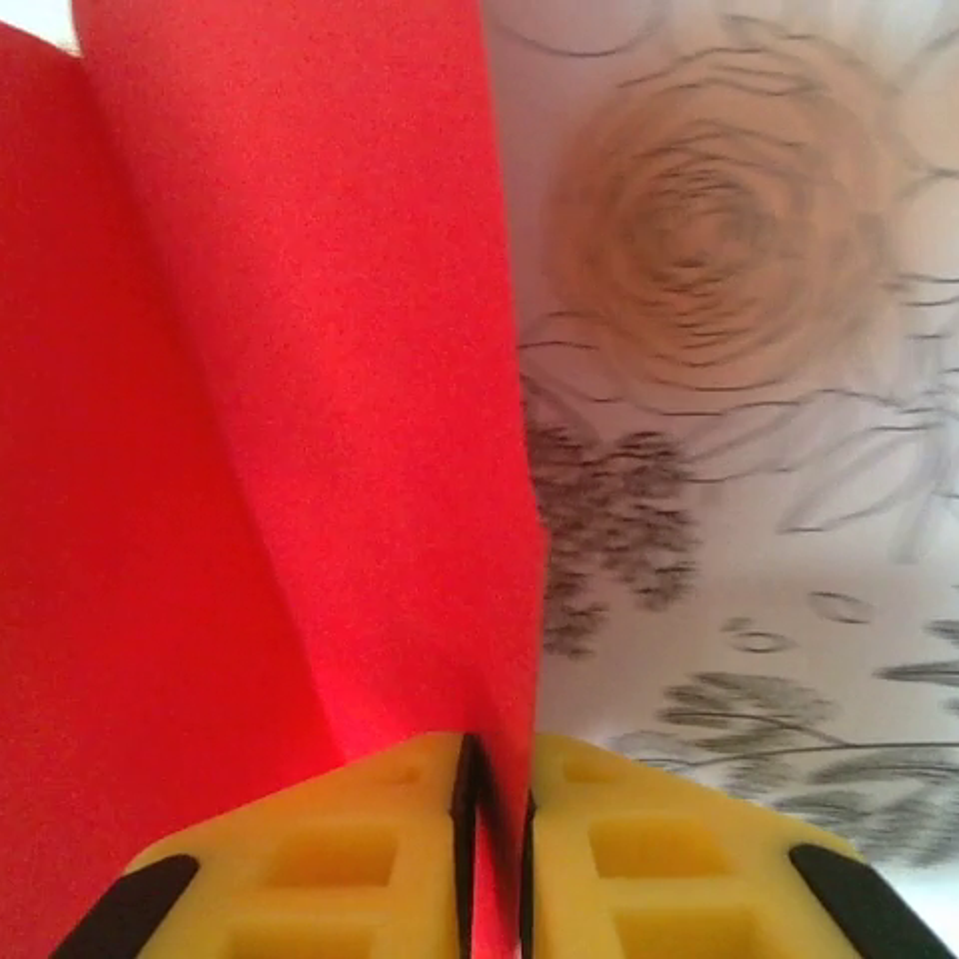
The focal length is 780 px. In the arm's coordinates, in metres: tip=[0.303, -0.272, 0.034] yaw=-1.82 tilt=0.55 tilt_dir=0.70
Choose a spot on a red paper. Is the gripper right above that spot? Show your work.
Red paper: at (24, 374)
Spot straight below the gripper: (493, 765)
Error right in the picture ≈ -0.068 m
Error up in the picture ≈ 0.048 m
Picture right, in the arm's axes = (cos(yaw), sin(yaw)) = (cos(-1.82), sin(-1.82)) = (-0.247, -0.969)
Picture up, in the arm's axes = (-sin(yaw), cos(yaw)) = (0.969, -0.247)
Move = error right × picture right + error up × picture up = -0.068 × (-0.247, -0.969) + 0.048 × (0.969, -0.247) = (0.063, 0.054) m
Goal = tip + move = (0.303, -0.272) + (0.063, 0.054) = (0.366, -0.218) m
Length of the move = √(0.063² + 0.054²) = 0.083 m
Lined up (within 0.02 m)? 0.083 ≥ 0.02, so no
